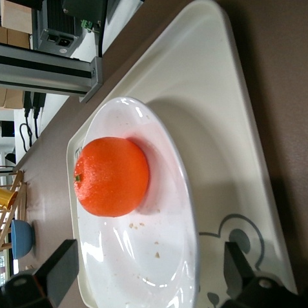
1. Shift the hand to face the orange at pixel x=111, y=176: how much over and up or down?
0.037 metres to the left, 0.037 metres up
2. fingertips to the orange at pixel x=111, y=176, forward component along the approach axis only?
0.049 metres
3. Along the line the hand is pointing, how far ahead of the fingertips does the plate at pixel x=156, y=259 lie?
0.061 metres
